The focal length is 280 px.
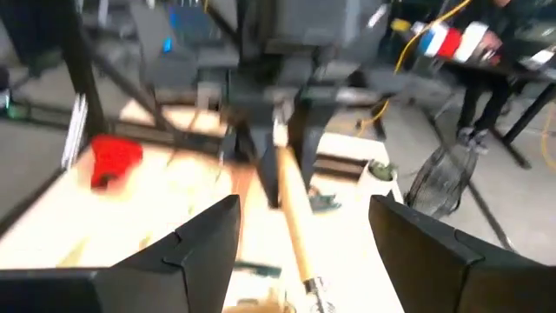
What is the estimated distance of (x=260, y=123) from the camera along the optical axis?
0.186 metres

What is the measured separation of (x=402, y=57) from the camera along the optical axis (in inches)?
89.02

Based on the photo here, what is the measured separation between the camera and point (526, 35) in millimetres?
2154

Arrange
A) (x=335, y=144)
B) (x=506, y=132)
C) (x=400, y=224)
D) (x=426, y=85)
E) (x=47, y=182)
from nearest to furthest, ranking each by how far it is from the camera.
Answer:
(x=400, y=224) → (x=47, y=182) → (x=335, y=144) → (x=506, y=132) → (x=426, y=85)

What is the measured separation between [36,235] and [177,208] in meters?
0.232

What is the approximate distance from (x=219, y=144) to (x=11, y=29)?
2639mm

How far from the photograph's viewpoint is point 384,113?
2834 mm

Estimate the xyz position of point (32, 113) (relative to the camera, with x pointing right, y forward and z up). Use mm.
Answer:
(-625, 692, 106)

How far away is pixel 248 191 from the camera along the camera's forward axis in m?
0.642

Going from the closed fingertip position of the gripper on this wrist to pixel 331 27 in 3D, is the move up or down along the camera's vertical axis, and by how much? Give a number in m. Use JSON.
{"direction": "up", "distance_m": 0.085}

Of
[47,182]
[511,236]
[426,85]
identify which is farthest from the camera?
[426,85]

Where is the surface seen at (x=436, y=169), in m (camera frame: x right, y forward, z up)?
(0.859, 1.574, -0.073)

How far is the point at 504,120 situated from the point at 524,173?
0.982 metres

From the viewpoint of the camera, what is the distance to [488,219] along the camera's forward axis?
1.955 m

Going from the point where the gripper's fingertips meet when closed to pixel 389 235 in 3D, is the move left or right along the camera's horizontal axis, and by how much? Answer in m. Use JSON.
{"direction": "right", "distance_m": 0.024}

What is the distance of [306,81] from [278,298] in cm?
26.9

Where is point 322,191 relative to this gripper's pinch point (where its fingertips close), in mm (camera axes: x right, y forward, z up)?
(84, 575, -68)

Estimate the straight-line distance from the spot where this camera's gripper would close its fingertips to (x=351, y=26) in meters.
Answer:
0.099

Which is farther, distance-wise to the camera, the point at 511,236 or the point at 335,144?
the point at 511,236

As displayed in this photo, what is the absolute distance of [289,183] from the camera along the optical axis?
7.31 inches

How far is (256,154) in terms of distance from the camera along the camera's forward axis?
0.188 m

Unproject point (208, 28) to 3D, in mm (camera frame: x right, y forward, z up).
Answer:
(-299, 1120, 511)

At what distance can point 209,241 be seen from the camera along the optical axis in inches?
2.81

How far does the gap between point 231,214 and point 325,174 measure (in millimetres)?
656

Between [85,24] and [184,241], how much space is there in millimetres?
649

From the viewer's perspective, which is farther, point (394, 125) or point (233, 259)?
point (394, 125)

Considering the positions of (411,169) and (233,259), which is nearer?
(233,259)
